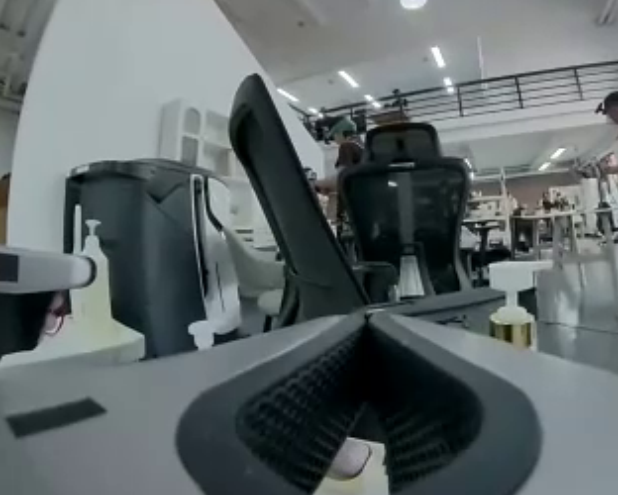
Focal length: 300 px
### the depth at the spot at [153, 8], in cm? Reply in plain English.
In camera coordinates, the spot at [153, 8] has a depth of 209.3 cm.

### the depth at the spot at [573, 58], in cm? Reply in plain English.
In camera coordinates, the spot at [573, 58] has a depth of 345.3 cm.

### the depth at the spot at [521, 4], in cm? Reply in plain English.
In camera coordinates, the spot at [521, 4] has a depth of 368.4 cm.

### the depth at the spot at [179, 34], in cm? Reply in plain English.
In camera coordinates, the spot at [179, 34] has a depth of 242.4 cm.

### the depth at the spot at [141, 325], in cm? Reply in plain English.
In camera coordinates, the spot at [141, 325] has a depth of 118.3 cm.

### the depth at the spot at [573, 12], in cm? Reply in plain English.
In camera coordinates, the spot at [573, 12] has a depth of 312.5 cm.

